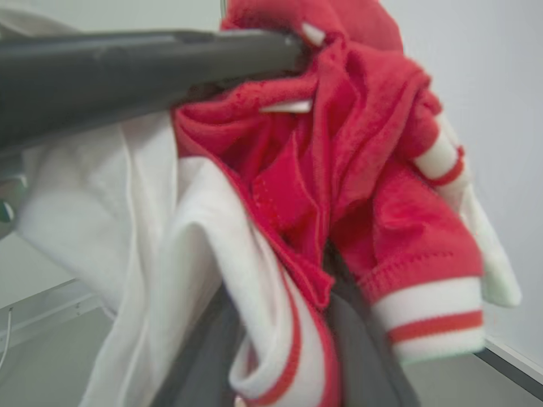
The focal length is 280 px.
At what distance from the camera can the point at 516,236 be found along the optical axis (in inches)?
17.11

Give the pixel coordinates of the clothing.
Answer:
(385, 238)

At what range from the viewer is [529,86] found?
0.365 m

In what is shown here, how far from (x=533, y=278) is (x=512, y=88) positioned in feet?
1.059

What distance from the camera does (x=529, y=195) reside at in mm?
401

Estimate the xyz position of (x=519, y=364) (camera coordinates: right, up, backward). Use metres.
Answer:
(0.487, -0.316, -0.465)

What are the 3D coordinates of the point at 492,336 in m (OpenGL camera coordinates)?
(0.462, -0.278, -0.513)

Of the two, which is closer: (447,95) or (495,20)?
(495,20)

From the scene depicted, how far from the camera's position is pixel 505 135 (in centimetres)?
40.9

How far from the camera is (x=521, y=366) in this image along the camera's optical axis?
462 mm

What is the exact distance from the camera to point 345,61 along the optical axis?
8.0 cm

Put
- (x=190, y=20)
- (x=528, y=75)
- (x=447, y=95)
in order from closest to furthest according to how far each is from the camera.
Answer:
(x=528, y=75) < (x=447, y=95) < (x=190, y=20)

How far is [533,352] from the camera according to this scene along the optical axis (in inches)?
17.92

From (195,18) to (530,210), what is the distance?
2.490ft

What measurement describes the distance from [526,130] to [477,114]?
7.7cm

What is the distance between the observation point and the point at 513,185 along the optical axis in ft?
1.371

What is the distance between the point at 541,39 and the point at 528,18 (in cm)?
3.3
